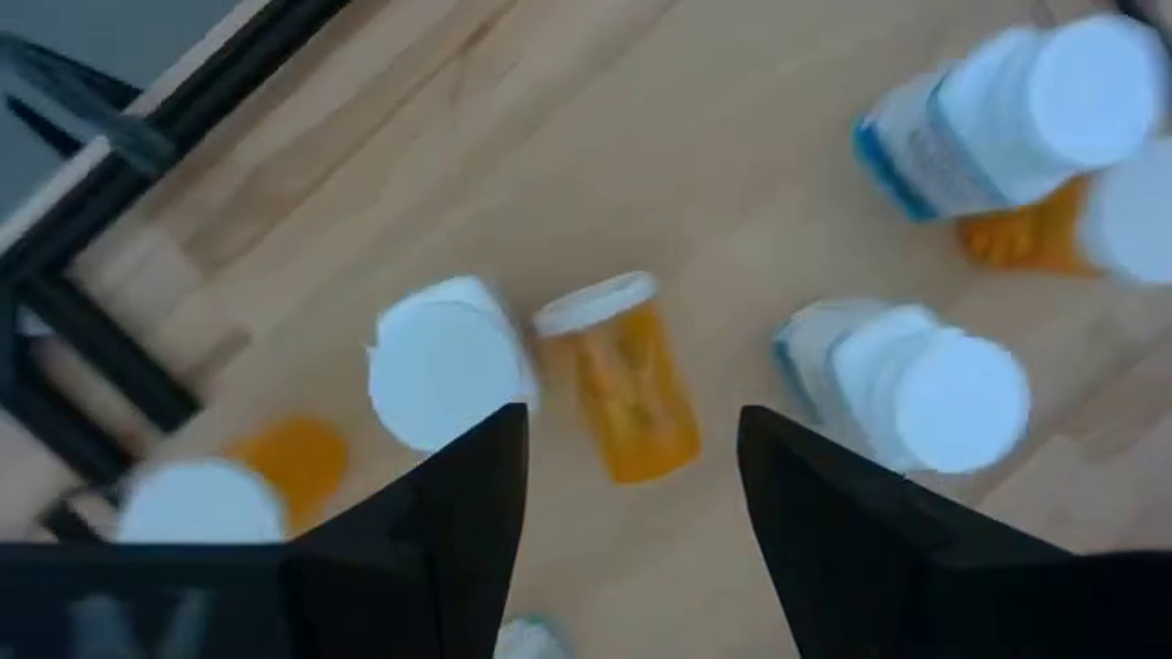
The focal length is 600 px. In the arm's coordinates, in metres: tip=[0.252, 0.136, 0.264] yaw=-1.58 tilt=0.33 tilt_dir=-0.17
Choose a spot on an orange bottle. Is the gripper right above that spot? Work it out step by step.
Orange bottle: at (599, 321)
Spot straight below the gripper: (606, 385)
Error right in the picture: about -0.003 m
Error up in the picture: about 0.022 m
Picture right, in the arm's axes = (cos(yaw), sin(yaw)) = (cos(-1.58), sin(-1.58)) = (-0.009, -1.000)
Picture up, in the arm's axes = (-sin(yaw), cos(yaw)) = (1.000, -0.009)
Move = error right * picture right + error up * picture up = -0.003 * (-0.009, -1.000) + 0.022 * (1.000, -0.009) = (0.022, 0.003) m
Goal = tip + move = (0.252, 0.136) + (0.022, 0.003) = (0.274, 0.139) m
Length of the move = sqrt(0.022^2 + 0.003^2) = 0.022 m
Lined up (within 0.02 m)? 0.022 >= 0.02, so no
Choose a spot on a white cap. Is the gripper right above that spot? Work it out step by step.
White cap: at (206, 502)
Spot straight below the gripper: (606, 385)
Error right in the picture: about -0.117 m
Error up in the picture: about -0.029 m
Picture right, in the arm's axes = (cos(yaw), sin(yaw)) = (cos(-1.58), sin(-1.58)) = (-0.009, -1.000)
Picture up, in the arm's axes = (-sin(yaw), cos(yaw)) = (1.000, -0.009)
Move = error right * picture right + error up * picture up = -0.117 * (-0.009, -1.000) + (-0.029) * (1.000, -0.009) = (-0.028, 0.117) m
Goal = tip + move = (0.252, 0.136) + (-0.028, 0.117) = (0.224, 0.253) m
Length of the move = sqrt((-0.028)^2 + 0.117^2) = 0.120 m
Lined up (within 0.02 m)? 0.120 >= 0.02, so no
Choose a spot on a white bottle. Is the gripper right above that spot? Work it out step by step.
White bottle: at (1031, 112)
Spot straight below the gripper: (606, 385)
Error right in the picture: about 0.109 m
Error up in the picture: about 0.077 m
Picture right, in the arm's axes = (cos(yaw), sin(yaw)) = (cos(-1.58), sin(-1.58)) = (-0.009, -1.000)
Picture up, in the arm's axes = (-sin(yaw), cos(yaw)) = (1.000, -0.009)
Move = error right * picture right + error up * picture up = 0.109 * (-0.009, -1.000) + 0.077 * (1.000, -0.009) = (0.076, -0.110) m
Goal = tip + move = (0.252, 0.136) + (0.076, -0.110) = (0.328, 0.026) m
Length of the move = sqrt(0.076^2 + (-0.110)^2) = 0.134 m
Lined up (within 0.02 m)? 0.134 >= 0.02, so no
